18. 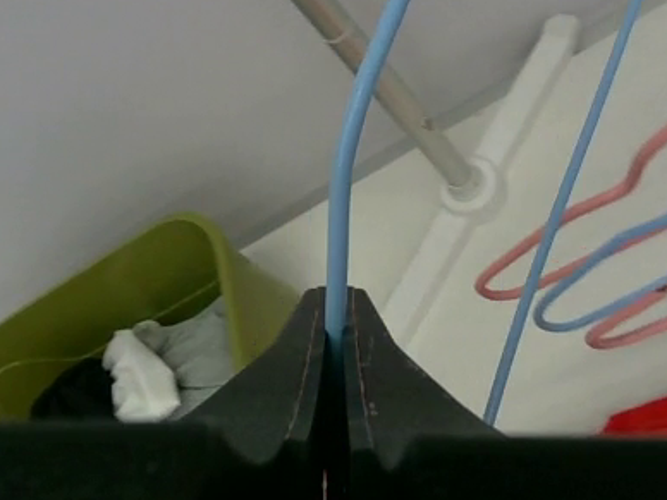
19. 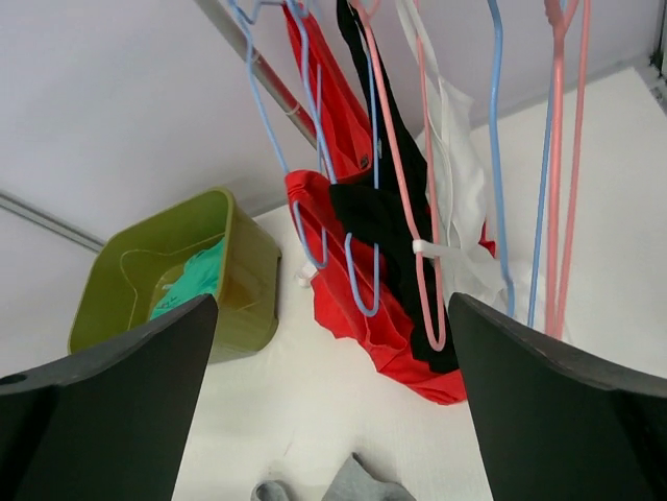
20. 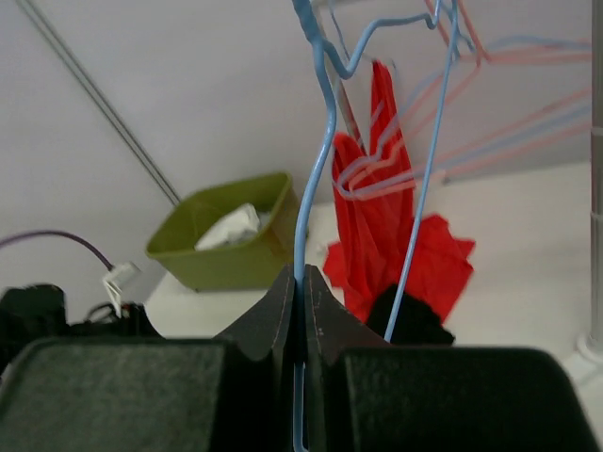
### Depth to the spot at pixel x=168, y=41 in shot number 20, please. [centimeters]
89.6

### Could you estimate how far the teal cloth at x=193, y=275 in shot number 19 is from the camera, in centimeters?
77.8

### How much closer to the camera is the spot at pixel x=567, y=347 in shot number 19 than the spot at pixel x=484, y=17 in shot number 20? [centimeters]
58.8

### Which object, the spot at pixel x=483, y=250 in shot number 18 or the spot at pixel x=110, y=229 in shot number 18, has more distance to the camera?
spot at pixel x=110, y=229 in shot number 18

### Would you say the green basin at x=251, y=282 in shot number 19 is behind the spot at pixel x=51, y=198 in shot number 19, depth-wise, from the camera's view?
no

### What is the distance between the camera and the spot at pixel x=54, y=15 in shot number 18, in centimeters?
52.0

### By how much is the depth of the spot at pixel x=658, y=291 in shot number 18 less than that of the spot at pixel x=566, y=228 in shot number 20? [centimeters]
16.3

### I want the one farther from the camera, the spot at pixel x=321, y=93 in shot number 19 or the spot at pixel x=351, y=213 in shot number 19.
spot at pixel x=321, y=93 in shot number 19

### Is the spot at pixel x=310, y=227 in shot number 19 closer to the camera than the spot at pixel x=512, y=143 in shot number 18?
yes

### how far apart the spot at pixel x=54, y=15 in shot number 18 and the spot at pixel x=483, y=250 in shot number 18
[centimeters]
40.9

